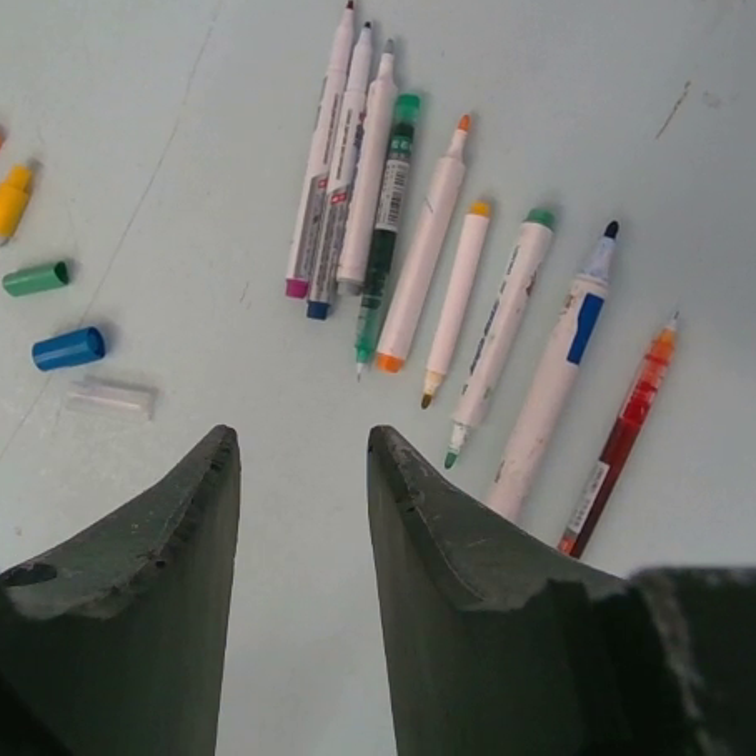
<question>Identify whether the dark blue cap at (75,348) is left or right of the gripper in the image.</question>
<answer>left</answer>
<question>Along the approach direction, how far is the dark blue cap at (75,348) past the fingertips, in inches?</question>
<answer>5.3</answer>
